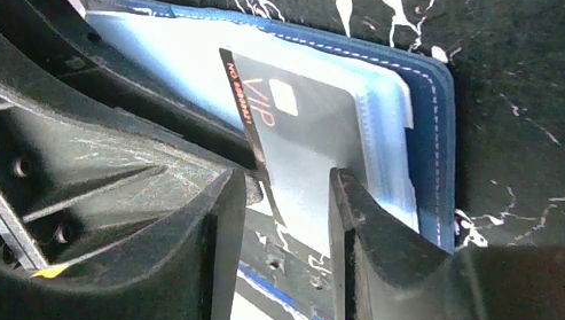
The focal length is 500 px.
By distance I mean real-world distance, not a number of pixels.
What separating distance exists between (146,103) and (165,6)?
1.39 inches

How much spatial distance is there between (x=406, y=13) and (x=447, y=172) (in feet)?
0.143

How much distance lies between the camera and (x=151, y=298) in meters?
0.069

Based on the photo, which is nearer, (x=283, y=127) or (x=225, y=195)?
(x=225, y=195)

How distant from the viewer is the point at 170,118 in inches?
7.12

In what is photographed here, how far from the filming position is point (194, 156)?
6.70 inches

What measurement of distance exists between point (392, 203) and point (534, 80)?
0.058m

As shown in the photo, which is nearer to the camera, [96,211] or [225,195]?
[225,195]

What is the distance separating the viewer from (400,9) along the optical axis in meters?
0.108

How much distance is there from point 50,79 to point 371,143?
10.3cm

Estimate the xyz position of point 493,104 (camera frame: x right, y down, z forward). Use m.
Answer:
(0.047, -0.012, 0.108)

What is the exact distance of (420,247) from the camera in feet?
0.278

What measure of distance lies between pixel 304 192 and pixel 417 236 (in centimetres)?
8.5

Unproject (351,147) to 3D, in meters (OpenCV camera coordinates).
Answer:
(0.019, -0.004, 0.139)

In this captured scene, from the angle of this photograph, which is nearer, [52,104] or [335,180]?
[335,180]

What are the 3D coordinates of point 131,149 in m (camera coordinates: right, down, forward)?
(-0.051, -0.004, 0.170)

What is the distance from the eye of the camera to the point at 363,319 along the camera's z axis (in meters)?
0.080

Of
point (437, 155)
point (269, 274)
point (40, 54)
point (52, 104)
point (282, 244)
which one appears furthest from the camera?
point (269, 274)

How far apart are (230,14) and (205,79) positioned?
0.026 m

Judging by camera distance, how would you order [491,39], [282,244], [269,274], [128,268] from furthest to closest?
[269,274]
[282,244]
[491,39]
[128,268]

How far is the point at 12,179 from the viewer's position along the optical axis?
0.550 ft

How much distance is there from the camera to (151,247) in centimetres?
8.8

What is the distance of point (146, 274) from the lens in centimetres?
7.1
